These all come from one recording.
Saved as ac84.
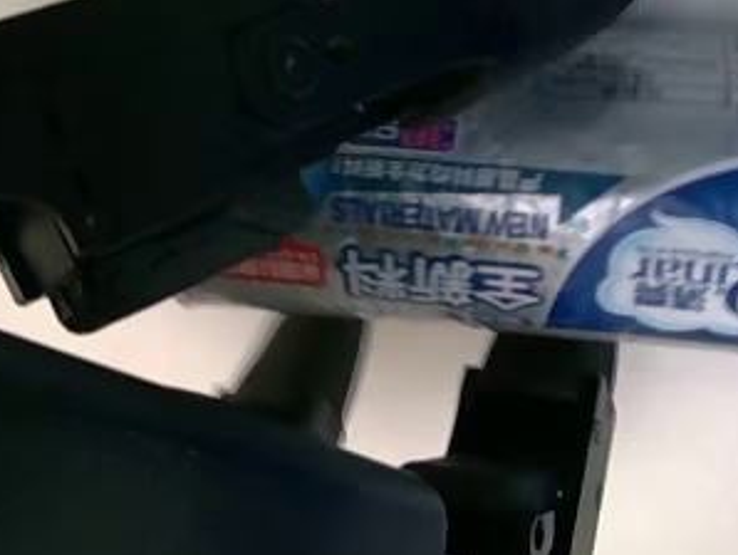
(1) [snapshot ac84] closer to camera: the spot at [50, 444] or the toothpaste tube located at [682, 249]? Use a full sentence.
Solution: Comparing how far the spot at [50, 444] and the toothpaste tube located at [682, 249] are from the camera, the nearer is the spot at [50, 444].
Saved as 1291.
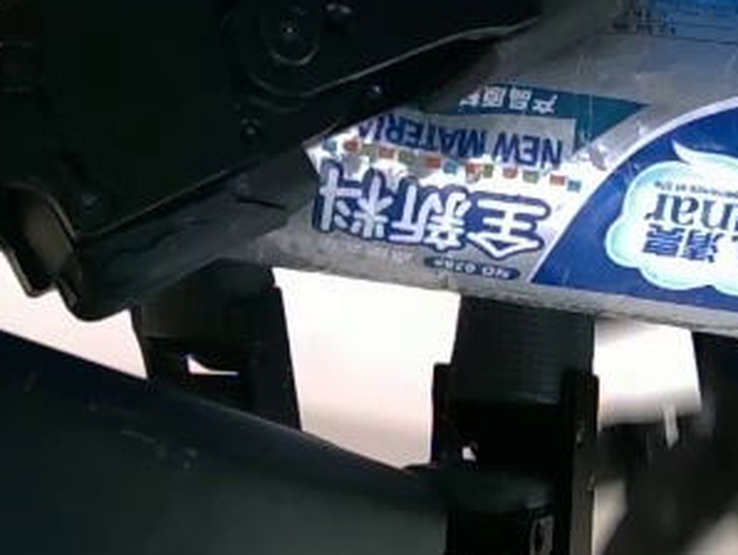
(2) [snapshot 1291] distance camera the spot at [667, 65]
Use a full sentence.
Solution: The distance from the camera to the spot at [667, 65] comes out to 4.2 in.
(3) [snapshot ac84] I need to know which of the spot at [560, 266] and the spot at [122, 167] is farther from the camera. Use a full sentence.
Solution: Of the spot at [560, 266] and the spot at [122, 167], the camera is farther from the spot at [560, 266].
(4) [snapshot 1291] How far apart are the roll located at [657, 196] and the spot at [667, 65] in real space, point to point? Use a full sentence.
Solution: In the real scene, the roll located at [657, 196] and the spot at [667, 65] are separated by 0.6 in, point to point.
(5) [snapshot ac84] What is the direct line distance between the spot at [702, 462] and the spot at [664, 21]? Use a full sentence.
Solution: Measured in 3D, the distance from the spot at [702, 462] to the spot at [664, 21] is 5.1 in.
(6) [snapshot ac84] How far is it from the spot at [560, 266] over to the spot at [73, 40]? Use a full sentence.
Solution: The vector from the spot at [560, 266] to the spot at [73, 40] has a length of 2.9 in.
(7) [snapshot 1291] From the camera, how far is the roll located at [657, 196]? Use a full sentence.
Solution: The distance from the camera to the roll located at [657, 196] is 4.2 in.
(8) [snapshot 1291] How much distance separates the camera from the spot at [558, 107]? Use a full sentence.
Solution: From where the picture was taken, the spot at [558, 107] is about 4.1 in away.
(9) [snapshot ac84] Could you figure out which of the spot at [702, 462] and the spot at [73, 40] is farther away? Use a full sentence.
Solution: Of the two, the spot at [702, 462] and the spot at [73, 40], the farther is the spot at [702, 462].
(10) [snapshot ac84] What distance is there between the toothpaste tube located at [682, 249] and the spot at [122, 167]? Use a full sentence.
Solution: The segment joining the toothpaste tube located at [682, 249] and the spot at [122, 167] has a length of 3.0 in.
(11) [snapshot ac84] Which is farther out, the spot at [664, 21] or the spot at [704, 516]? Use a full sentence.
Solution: Out of the spot at [664, 21] and the spot at [704, 516], the one further from the camera is the spot at [704, 516].
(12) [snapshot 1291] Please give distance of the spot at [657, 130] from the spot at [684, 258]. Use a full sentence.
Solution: The vector from the spot at [657, 130] to the spot at [684, 258] has a length of 0.6 in.
